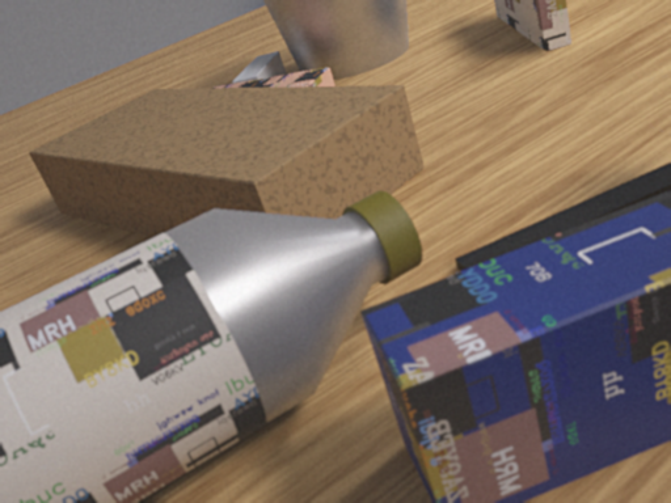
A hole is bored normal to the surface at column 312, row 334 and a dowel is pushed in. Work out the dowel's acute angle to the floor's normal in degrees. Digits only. 88
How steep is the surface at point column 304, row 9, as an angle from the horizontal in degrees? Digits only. 81
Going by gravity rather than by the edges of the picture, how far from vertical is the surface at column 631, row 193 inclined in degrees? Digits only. 89
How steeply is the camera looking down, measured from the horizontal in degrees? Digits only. 28
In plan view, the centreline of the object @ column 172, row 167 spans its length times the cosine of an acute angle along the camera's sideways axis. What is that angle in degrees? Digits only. 43
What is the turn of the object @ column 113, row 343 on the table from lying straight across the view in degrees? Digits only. 29
